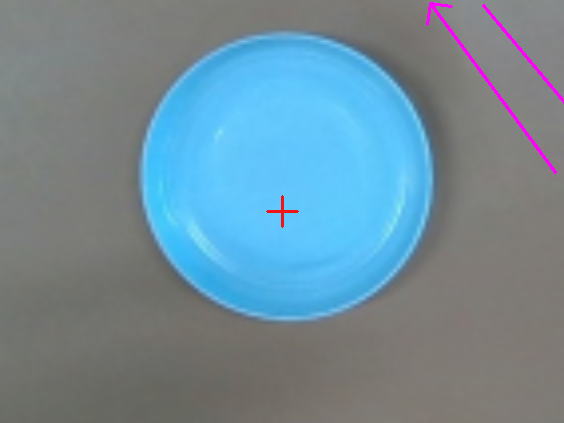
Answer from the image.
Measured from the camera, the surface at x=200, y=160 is 57.7 centimeters away.
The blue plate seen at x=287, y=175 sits 57.2 centimeters from the camera.
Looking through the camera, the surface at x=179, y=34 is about 57.0 centimeters away.
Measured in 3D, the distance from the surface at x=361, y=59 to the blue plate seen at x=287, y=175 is 9.8 centimeters.
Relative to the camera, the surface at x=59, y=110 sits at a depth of 59.0 centimeters.
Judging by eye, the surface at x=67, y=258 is 60.8 centimeters from the camera.
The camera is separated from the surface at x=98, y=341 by 61.5 centimeters.
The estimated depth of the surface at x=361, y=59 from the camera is 53.5 centimeters.
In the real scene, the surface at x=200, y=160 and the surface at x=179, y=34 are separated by 9.0 centimeters, point to point.
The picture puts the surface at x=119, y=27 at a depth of 57.5 centimeters.
